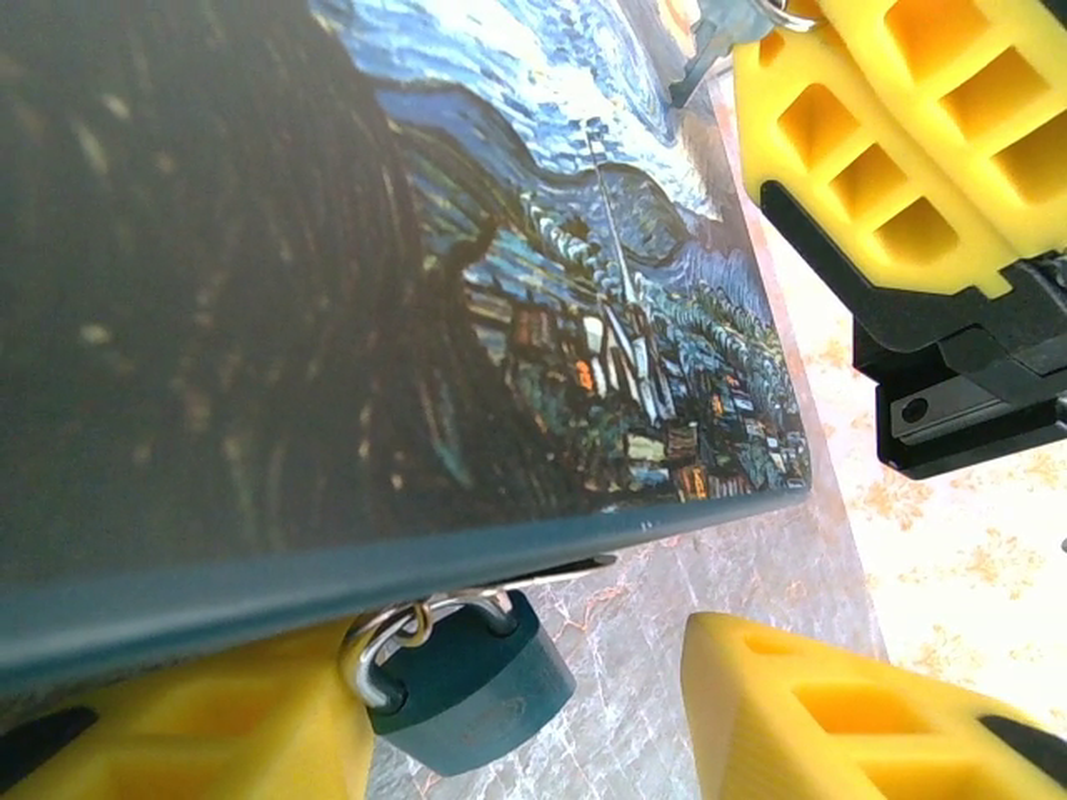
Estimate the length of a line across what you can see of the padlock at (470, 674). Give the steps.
Actual span ~ 2.7 cm
Opposite edges: (374, 729), (545, 632)
Span in the image = sqrt((545 - 374)**2 + (729 - 632)**2) = 197 px
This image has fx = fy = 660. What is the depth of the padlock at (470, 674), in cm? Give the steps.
Distance from the camera = focal length * actual span / span in the image = 660 * 2.7 / 197 = 9.0 cm
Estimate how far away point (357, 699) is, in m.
0.081
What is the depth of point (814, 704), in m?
0.071
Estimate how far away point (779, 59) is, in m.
0.096
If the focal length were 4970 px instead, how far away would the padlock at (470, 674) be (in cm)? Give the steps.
Distance from the camera = focal length * actual span / span in the image = 4970 * 2.7 / 197 = 68.1 cm
